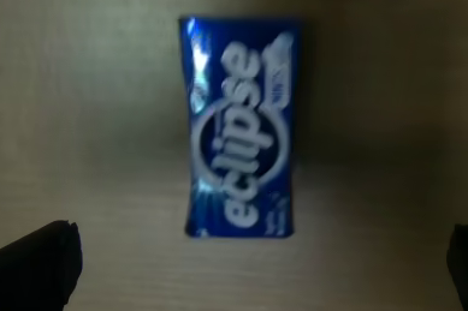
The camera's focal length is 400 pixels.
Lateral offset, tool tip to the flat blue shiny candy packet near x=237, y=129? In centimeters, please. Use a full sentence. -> The side offset from the fingertips to the flat blue shiny candy packet near x=237, y=129 works out to 1 centimeter to the left.
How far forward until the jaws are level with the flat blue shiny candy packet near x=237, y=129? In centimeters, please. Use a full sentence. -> Counting only the direction the gripper points, the flat blue shiny candy packet near x=237, y=129 is ahead of the jaw tips by 4 centimeters.
